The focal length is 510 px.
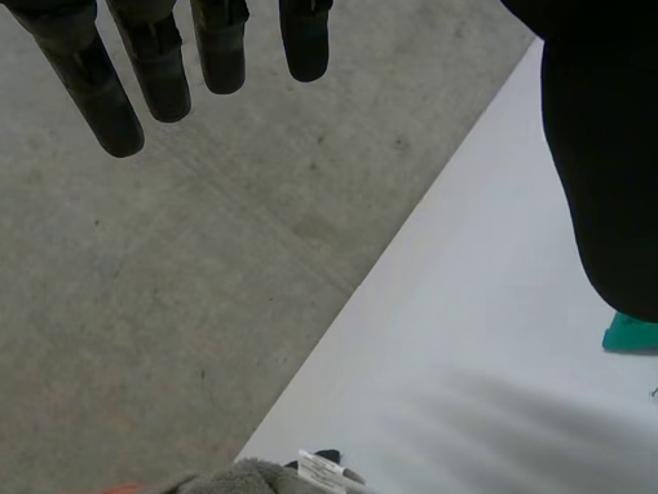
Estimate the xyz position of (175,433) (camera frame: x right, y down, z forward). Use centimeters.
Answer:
(-19.5, 23.7, 62.7)

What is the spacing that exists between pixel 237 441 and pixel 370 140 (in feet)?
1.481

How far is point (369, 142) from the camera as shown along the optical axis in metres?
0.731

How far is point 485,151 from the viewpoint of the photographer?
652mm

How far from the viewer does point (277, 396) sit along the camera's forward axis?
66.9 cm

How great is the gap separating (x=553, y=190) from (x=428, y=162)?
335 millimetres

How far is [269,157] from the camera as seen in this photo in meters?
0.685

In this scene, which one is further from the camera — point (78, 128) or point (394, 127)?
point (394, 127)

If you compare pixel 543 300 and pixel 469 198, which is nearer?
pixel 543 300

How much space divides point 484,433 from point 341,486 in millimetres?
96

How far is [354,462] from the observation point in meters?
0.397

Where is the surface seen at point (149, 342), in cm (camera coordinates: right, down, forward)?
(-22.4, 11.9, 62.4)

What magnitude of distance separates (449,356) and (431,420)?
5.7cm

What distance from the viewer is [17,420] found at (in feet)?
1.882

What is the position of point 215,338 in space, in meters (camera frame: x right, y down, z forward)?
(-0.147, 0.118, 0.649)

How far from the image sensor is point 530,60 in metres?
0.774

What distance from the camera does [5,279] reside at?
579 mm

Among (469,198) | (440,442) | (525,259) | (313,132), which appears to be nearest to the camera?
(440,442)

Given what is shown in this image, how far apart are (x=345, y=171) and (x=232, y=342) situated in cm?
28.1

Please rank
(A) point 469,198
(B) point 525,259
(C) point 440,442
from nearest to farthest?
1. (C) point 440,442
2. (B) point 525,259
3. (A) point 469,198

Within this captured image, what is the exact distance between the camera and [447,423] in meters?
0.340

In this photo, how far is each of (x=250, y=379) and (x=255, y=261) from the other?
6.11 inches

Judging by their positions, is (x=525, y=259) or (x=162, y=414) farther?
(x=162, y=414)
